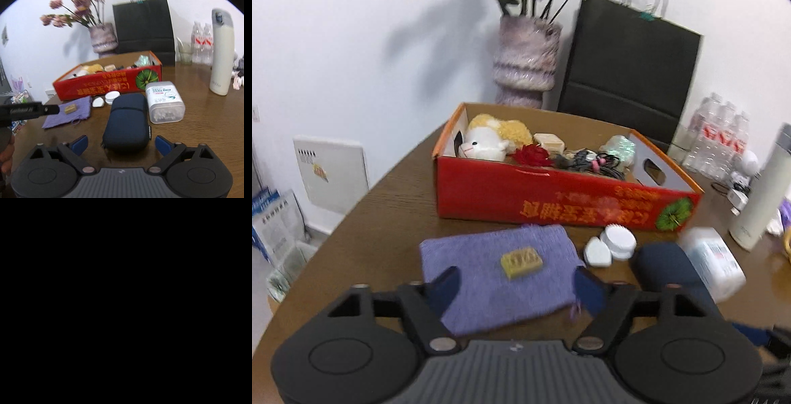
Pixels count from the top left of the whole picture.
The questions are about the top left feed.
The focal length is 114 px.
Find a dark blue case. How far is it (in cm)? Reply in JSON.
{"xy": [126, 120], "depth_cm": 16.8}
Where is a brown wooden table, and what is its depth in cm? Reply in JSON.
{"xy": [206, 129], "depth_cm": 15.5}
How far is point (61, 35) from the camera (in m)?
0.594
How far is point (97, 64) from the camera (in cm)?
46.1
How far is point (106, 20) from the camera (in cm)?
47.0
